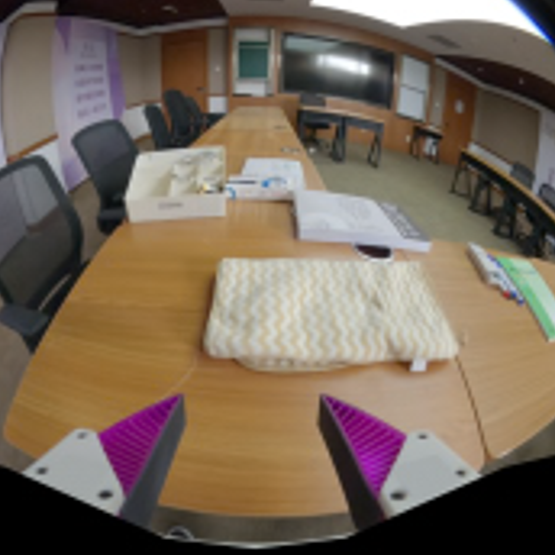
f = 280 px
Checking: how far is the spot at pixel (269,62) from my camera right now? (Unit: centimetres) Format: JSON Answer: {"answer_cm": 418.8}
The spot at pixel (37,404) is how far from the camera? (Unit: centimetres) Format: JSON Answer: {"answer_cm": 21.1}
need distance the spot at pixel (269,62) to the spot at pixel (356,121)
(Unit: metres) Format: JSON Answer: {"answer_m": 2.340}
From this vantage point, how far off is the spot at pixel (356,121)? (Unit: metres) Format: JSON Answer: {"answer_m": 3.455}
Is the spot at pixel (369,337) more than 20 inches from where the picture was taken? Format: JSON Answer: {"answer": false}
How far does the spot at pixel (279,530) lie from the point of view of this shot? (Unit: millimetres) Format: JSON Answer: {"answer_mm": 663}
